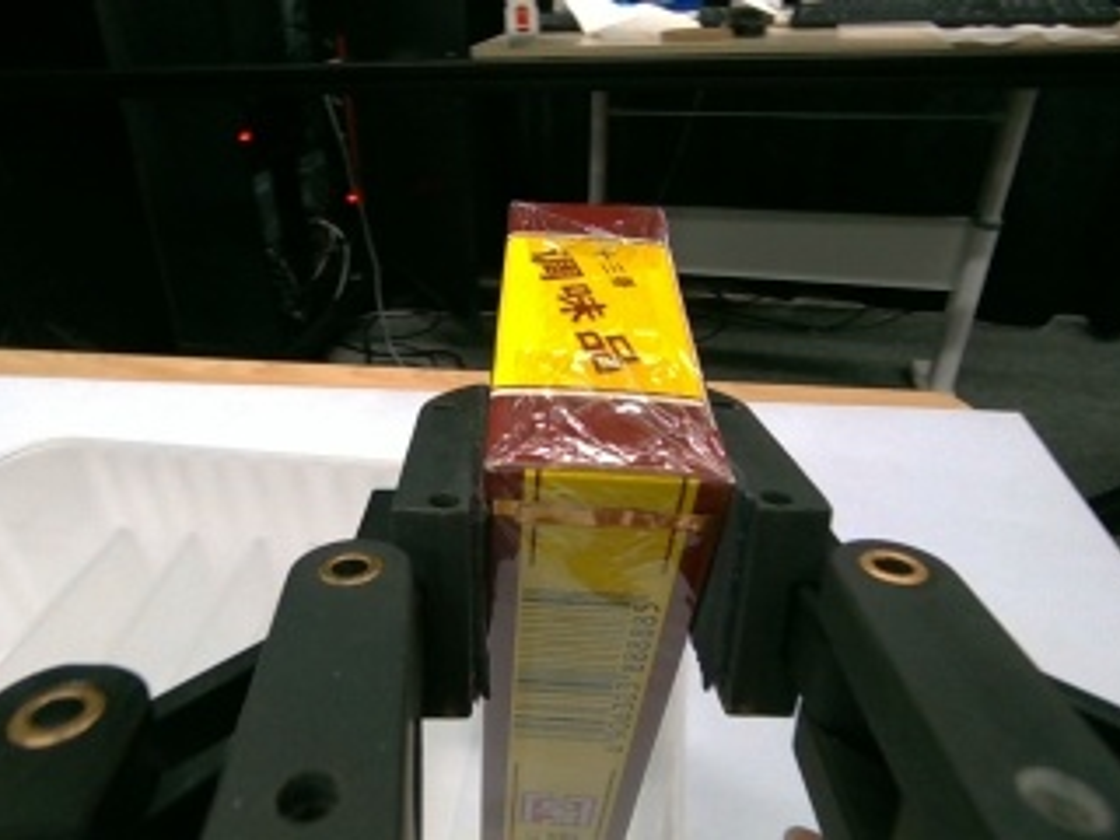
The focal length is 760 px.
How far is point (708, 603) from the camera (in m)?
0.085
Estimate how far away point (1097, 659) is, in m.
0.274
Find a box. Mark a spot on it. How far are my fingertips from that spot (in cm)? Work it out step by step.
Where the fingertips would meet: pixel (569, 463), depth ≈ 11.2 cm
Box: pixel (607, 460), depth ≈ 7.9 cm
Ahead = object depth − fingertip depth = 7.9 − 11.2 = -3.3 cm
Right of the fingertips ≈ 0.1 cm
Down from the fingertips ≈ -0.2 cm
Straight-line distance = √(ahead² + right² + down²) = √((-3.3)² + 0.1² + (-0.2)²) = 3.3 cm
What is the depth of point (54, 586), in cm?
27.6
